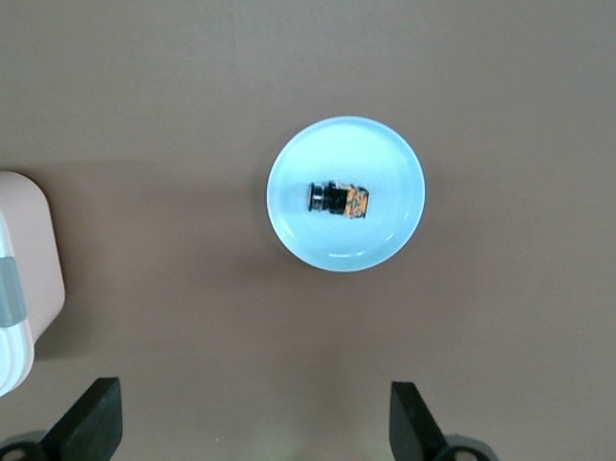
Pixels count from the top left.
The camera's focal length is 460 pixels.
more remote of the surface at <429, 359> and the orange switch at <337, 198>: the surface at <429, 359>
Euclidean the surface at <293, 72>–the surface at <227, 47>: 0.079 m
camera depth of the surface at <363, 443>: 0.656 m
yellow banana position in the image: no yellow banana in this image
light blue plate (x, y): <394, 224>
